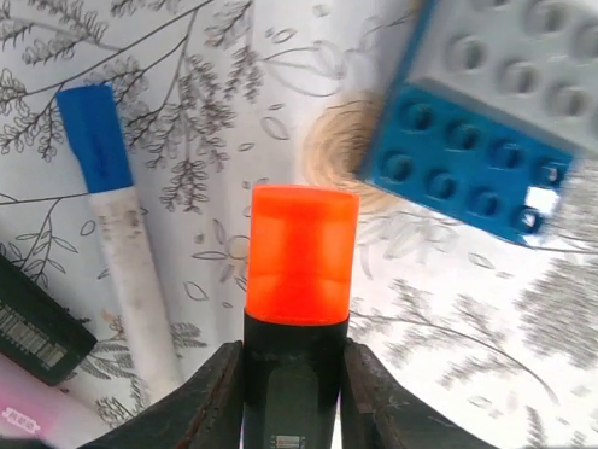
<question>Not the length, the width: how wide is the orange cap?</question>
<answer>I'd put it at 0.025 metres.</answer>
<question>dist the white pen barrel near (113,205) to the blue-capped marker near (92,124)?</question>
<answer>It comes to 0.025 metres.</answer>
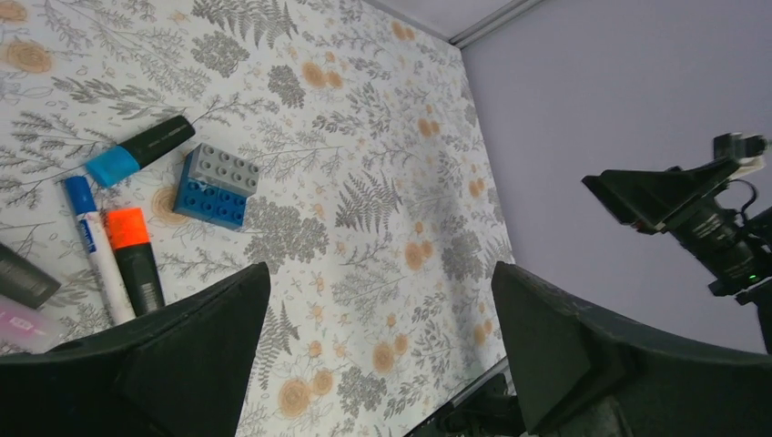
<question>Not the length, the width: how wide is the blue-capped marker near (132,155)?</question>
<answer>I'd put it at 0.028 metres.</answer>
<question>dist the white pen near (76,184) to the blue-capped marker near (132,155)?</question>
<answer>It comes to 0.050 metres.</answer>
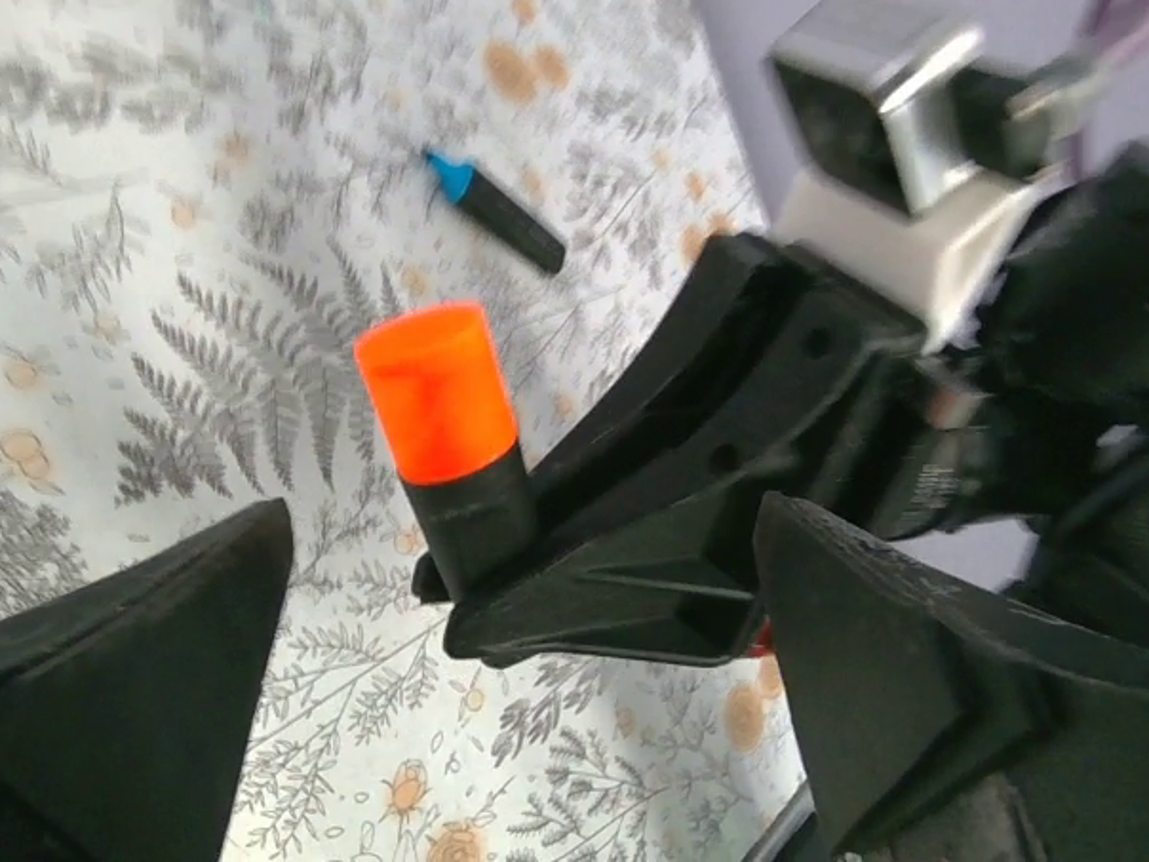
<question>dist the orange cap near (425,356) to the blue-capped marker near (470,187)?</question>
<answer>It comes to 0.272 metres.</answer>
